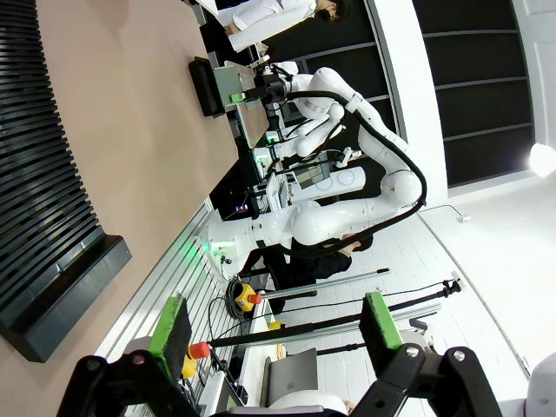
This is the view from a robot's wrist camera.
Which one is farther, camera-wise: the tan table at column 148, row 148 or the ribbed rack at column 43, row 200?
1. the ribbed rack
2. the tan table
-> 2.
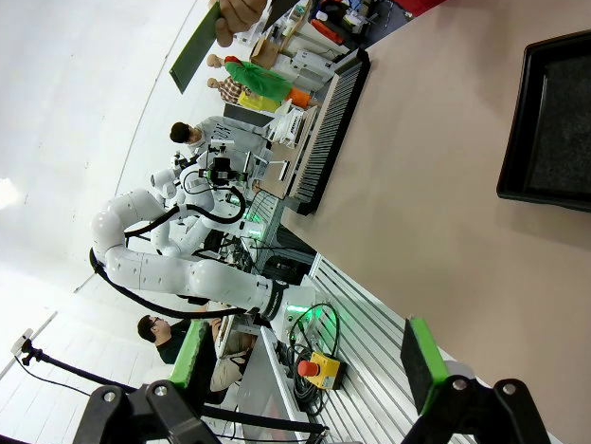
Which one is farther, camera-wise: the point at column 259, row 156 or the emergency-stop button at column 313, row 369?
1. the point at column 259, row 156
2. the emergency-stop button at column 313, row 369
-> 1.
